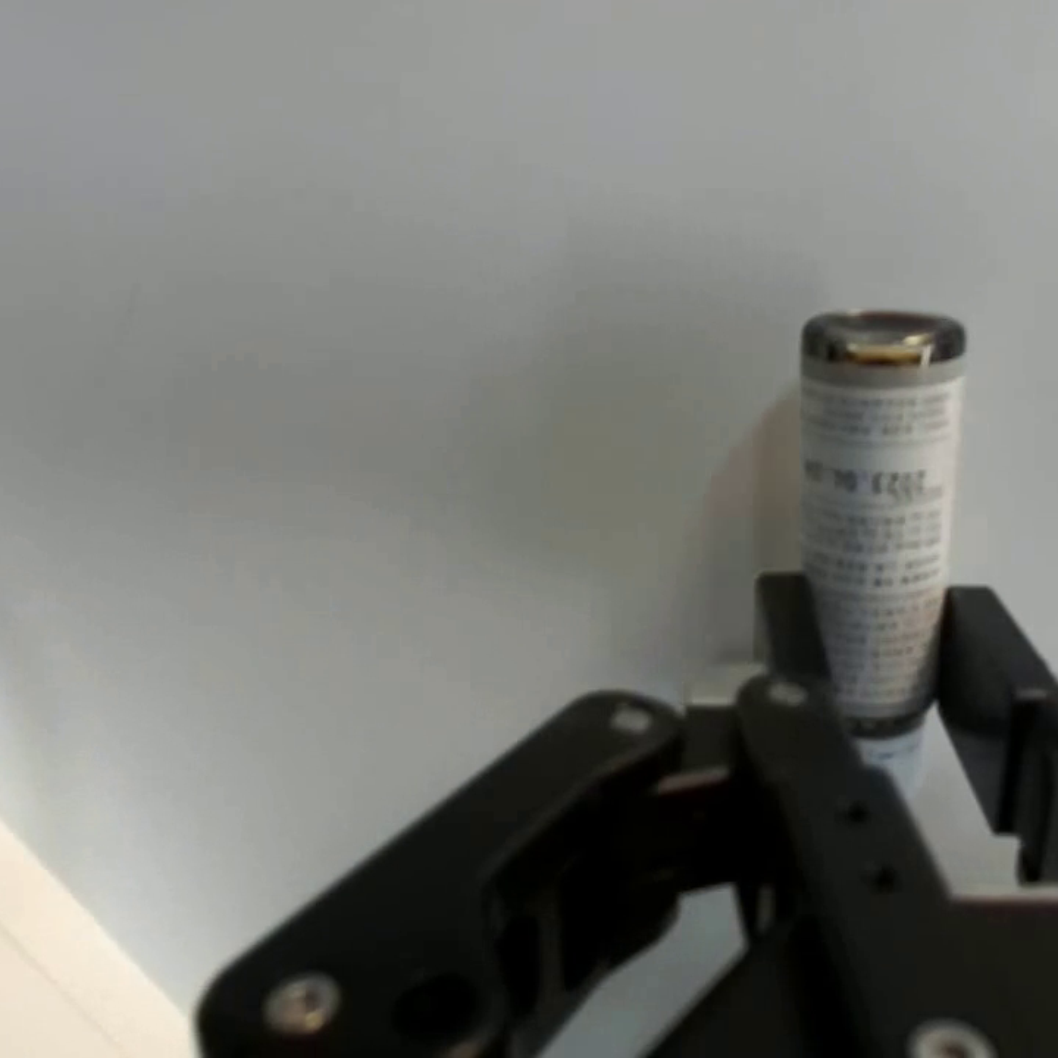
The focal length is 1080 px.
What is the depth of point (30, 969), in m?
0.222
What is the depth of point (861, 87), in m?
0.162
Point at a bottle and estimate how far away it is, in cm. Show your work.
Pixel: (880, 500)
Endpoints: (800, 522), (950, 531)
Apparent size = sqrt((950 - 800)^2 + (531 - 522)^2) = 150 px
Actual size: about 2.2 cm
Depth = focal length * actual size / apparent size = 1080 * 2.2 / 150 = 15.8 cm
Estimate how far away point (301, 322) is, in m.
0.185
